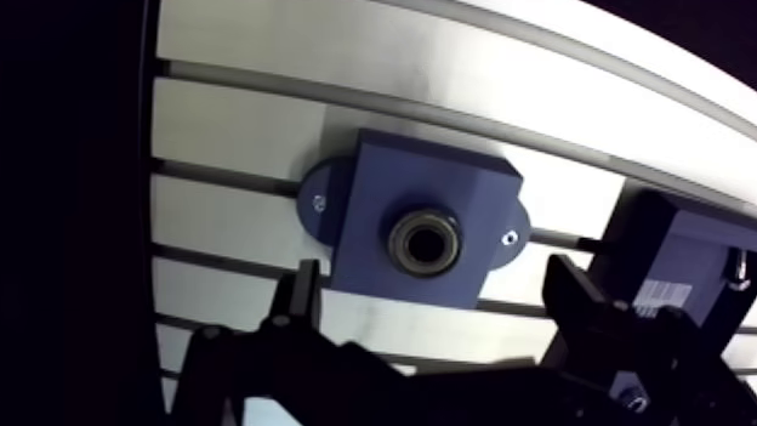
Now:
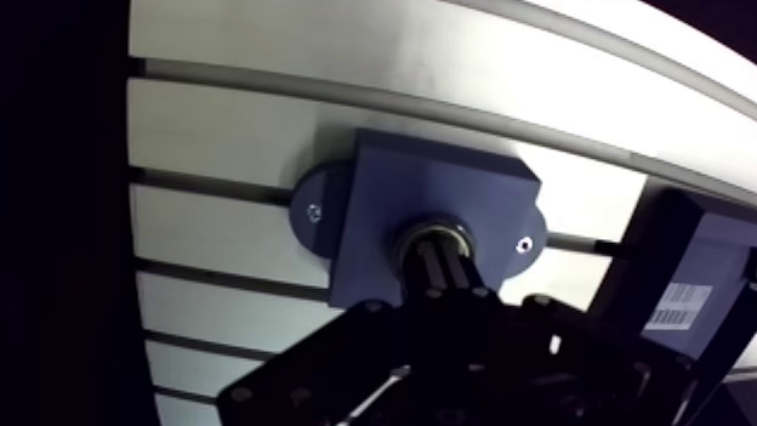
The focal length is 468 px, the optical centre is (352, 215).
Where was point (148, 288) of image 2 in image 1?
[162, 272]
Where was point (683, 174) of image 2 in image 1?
[660, 176]
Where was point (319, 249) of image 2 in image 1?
[323, 237]
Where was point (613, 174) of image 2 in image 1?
[592, 174]
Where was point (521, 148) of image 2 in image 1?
[507, 150]
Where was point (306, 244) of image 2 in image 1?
[311, 233]
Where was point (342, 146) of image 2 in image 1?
[346, 144]
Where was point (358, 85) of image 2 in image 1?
[362, 90]
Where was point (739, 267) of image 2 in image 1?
[719, 266]
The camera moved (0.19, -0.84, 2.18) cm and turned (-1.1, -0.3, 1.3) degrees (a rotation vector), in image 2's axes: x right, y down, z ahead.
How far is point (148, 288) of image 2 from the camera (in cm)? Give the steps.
Match in image 1: (162, 272)
Lens distortion: too large to triangulate
Depth ≈ 22.7 cm
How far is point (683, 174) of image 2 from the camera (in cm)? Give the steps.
Match in image 1: (660, 176)
Lens distortion: too large to triangulate
Depth ≈ 20.7 cm
